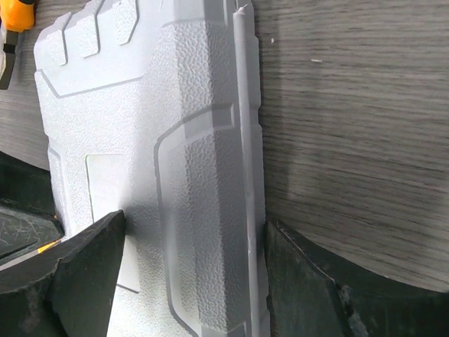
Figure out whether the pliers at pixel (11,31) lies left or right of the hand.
left
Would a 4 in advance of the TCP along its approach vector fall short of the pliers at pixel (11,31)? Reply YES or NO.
YES
